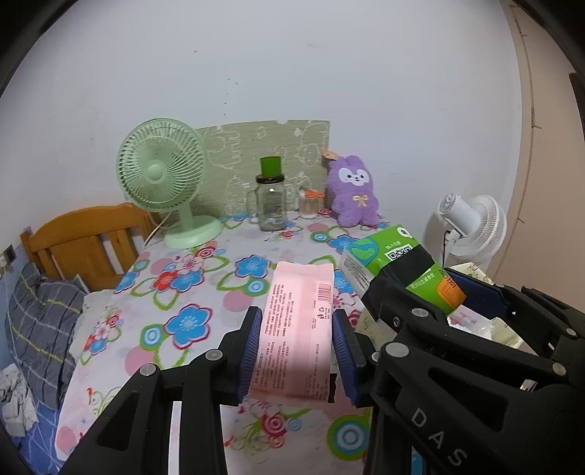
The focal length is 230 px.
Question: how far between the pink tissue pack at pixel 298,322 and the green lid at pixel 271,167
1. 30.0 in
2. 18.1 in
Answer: 2.

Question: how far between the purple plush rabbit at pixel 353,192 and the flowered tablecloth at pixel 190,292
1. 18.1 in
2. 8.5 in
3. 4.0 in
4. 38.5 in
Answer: 1.

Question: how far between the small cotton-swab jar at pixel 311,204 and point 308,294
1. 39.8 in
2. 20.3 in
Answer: 2.

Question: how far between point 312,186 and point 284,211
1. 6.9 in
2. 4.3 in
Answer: 1.

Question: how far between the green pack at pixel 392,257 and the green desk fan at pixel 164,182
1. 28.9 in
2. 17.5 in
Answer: 2.

